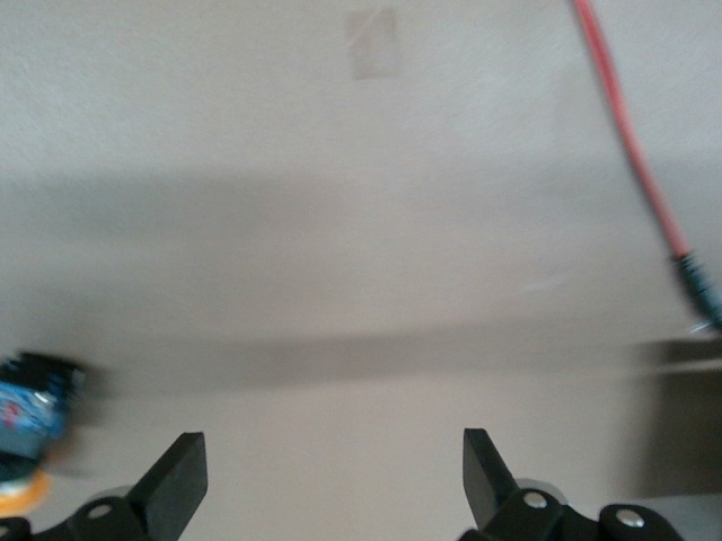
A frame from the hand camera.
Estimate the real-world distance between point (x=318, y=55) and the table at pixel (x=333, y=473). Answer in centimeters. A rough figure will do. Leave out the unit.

24

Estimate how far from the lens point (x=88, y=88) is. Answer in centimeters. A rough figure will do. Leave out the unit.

20

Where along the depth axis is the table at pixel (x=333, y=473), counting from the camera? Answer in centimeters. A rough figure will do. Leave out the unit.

27

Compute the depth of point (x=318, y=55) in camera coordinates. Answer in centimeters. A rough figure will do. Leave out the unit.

20

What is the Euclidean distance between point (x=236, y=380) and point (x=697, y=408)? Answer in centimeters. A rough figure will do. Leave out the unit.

29

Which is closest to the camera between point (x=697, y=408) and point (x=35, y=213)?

point (x=35, y=213)

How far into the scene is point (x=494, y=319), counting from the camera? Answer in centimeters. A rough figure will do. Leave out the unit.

25

